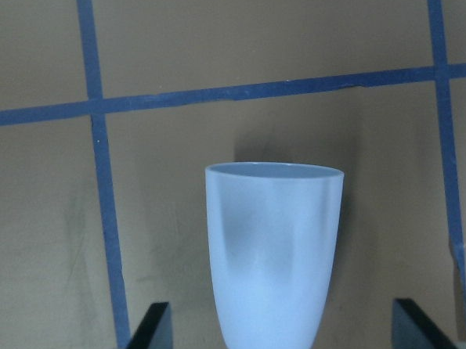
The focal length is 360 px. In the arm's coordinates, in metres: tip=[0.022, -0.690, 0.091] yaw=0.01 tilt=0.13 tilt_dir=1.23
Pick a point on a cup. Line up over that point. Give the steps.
Cup: pixel (274, 254)
Spot straight below the gripper: (273, 291)
Error right in the image ≈ 0.001 m
Error up in the image ≈ 0.019 m
Image right, in the arm's axes = (cos(yaw), sin(yaw)) = (cos(0.01), sin(0.01)) = (1.000, 0.010)
Image up, in the arm's axes = (-sin(yaw), cos(yaw)) = (-0.010, 1.000)
Move = error right × image right + error up × image up = 0.001 × (1.000, 0.010) + 0.019 × (-0.010, 1.000) = (0.001, 0.019) m
New position = tip + move = (0.022, -0.690) + (0.001, 0.019) = (0.023, -0.671) m
Length of the move = √(0.001² + 0.019²) = 0.019 m
Already lined up (within 0.02 m)? 0.019 < 0.02, so yes
